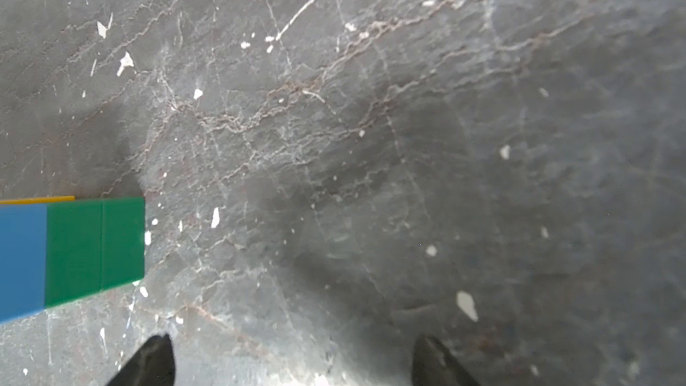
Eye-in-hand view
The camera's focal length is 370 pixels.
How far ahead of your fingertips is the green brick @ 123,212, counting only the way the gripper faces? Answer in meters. around 0.058m
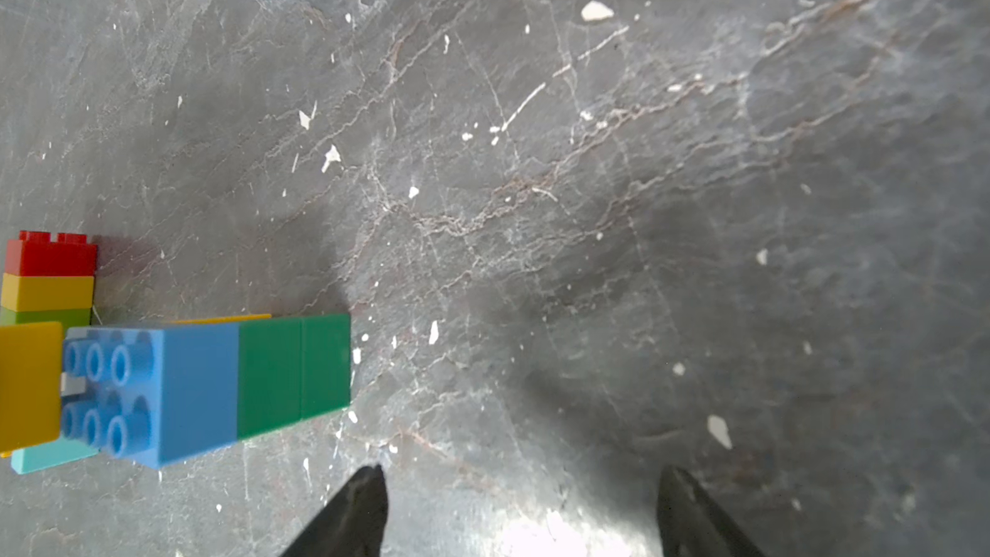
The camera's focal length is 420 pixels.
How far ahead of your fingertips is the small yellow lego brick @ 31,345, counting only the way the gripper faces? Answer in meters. around 0.034m
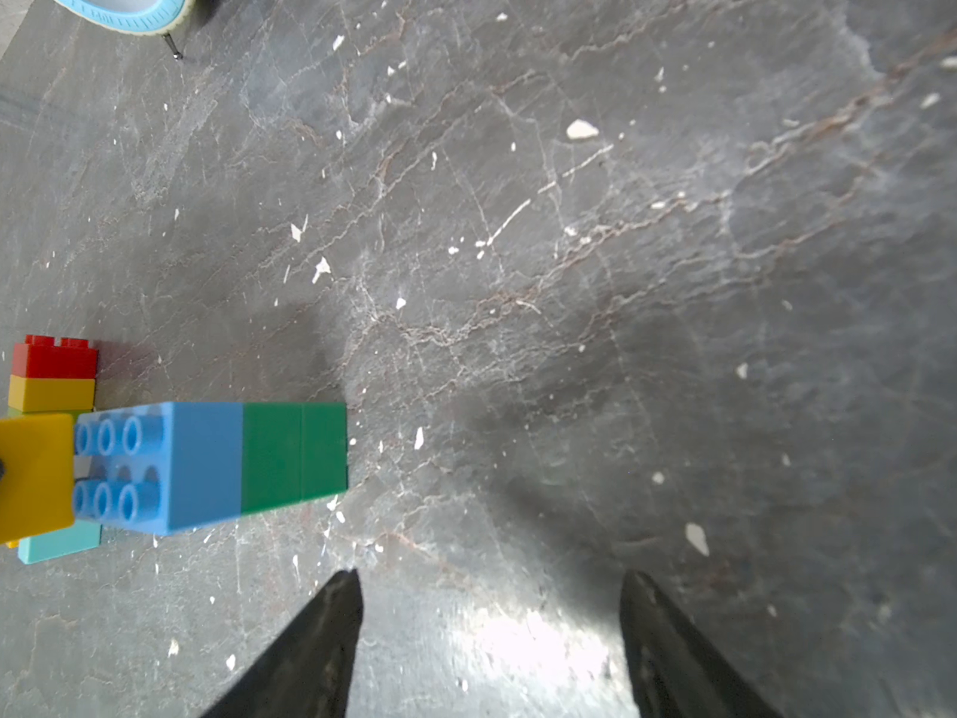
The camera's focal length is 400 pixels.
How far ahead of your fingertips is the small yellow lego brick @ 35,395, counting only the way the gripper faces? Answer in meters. around 0.144m
